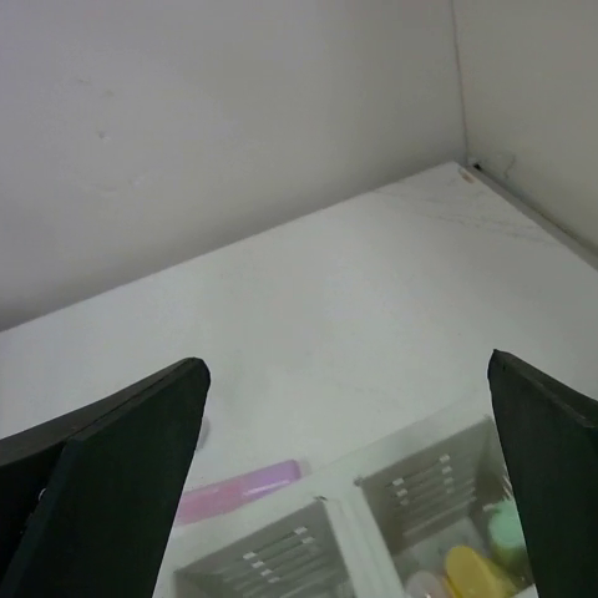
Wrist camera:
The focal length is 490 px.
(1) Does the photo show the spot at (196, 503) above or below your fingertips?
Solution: The spot at (196, 503) appears below the fingertips in the photo.
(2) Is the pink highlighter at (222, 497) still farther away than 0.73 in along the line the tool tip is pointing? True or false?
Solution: true
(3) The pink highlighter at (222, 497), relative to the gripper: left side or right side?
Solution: It's left for the pink highlighter at (222, 497).
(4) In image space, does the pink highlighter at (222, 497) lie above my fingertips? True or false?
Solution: False.
